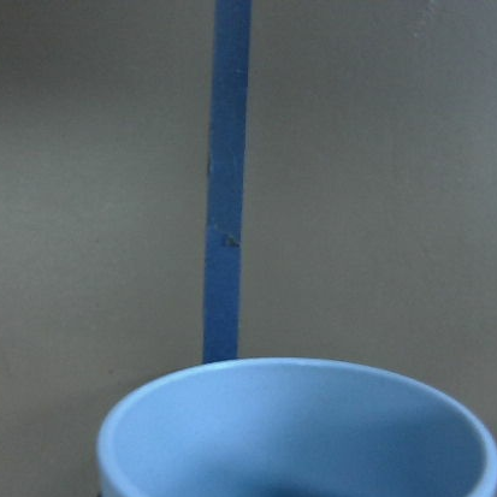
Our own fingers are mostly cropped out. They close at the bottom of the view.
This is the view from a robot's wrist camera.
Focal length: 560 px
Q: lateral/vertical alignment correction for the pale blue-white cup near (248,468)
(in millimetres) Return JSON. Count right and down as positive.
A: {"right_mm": -8, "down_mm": -8}
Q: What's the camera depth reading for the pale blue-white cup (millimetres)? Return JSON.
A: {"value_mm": 156}
